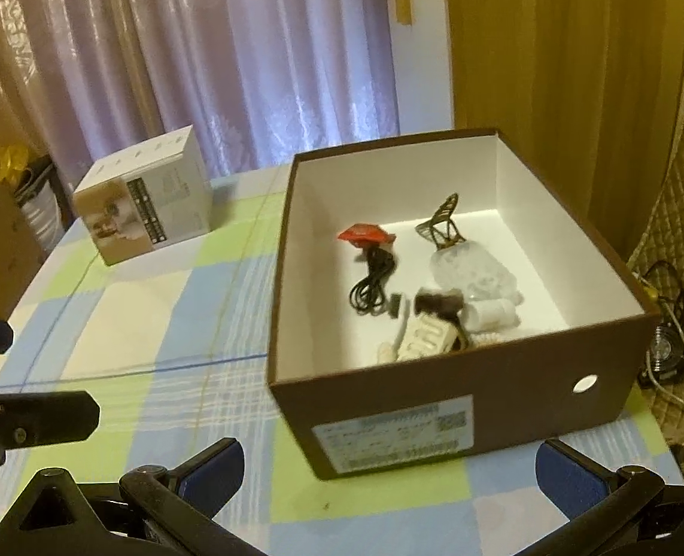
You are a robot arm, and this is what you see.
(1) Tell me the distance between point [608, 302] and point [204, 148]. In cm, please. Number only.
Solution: 157.5
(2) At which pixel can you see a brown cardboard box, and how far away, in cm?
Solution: [452, 394], 25.6 centimeters
